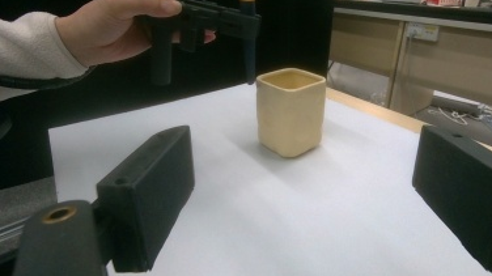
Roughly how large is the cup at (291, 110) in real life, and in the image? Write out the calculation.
Real span ≈ 13.9 cm
Edges: (291, 68), (291, 156)
Span in the image = 156 - 68 = 88 px
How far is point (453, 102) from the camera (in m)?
2.157
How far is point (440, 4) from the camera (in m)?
1.681
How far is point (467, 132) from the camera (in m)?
1.844
